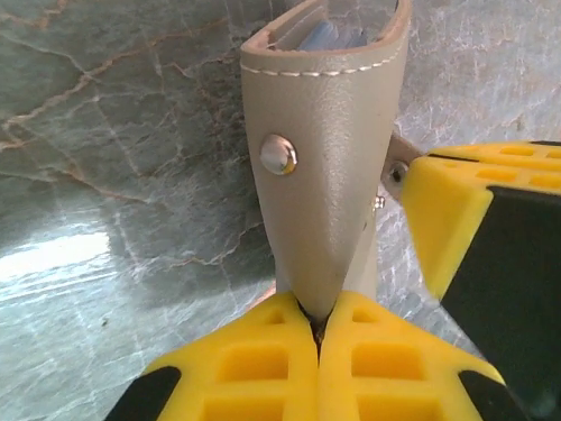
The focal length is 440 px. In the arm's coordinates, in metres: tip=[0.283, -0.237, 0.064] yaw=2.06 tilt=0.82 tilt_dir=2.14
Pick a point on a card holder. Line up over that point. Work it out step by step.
Card holder: at (323, 166)
Spot straight below the gripper: (185, 230)
Error right in the image ≈ -0.003 m
Error up in the image ≈ 0.038 m
Image right, in the arm's axes = (cos(yaw), sin(yaw)) = (cos(2.06), sin(2.06)) = (-0.470, 0.883)
Image up, in the arm's axes = (-sin(yaw), cos(yaw)) = (-0.883, -0.470)
Move = error right · image right + error up · image up = -0.003 · (-0.470, 0.883) + 0.038 · (-0.883, -0.470) = (-0.032, -0.021) m
Goal = tip + move = (0.283, -0.237) + (-0.032, -0.021) = (0.251, -0.258) m
Length of the move = √((-0.032)² + (-0.021)²) = 0.038 m
Lined up before the move (within 0.02 m)? 0.038 ≥ 0.02, so no
